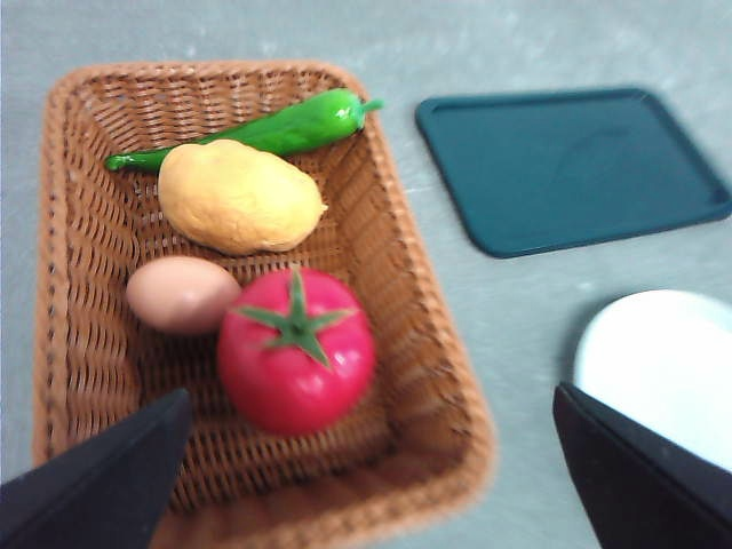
A straight line from the yellow-orange fruit at (237, 195) to the pale egg at (181, 293) would be 6.1 cm long.
A straight line from the tomato at (295, 353) to the green chili pepper at (263, 132) would be 16.9 cm long.
A straight line from pixel (269, 423) to the wicker basket at (424, 333) would be 9.4 cm long.
A straight line from pixel (404, 219) to pixel (486, 525) would be 17.9 cm long.
A straight line from pixel (492, 188) to pixel (532, 173) would be 4.4 cm long.
A straight line from pixel (646, 351) to pixel (249, 78) would be 33.0 cm long.
In terms of distance to the camera, between the tomato at (295, 353) and the yellow-orange fruit at (237, 195) the larger belongs to the yellow-orange fruit.
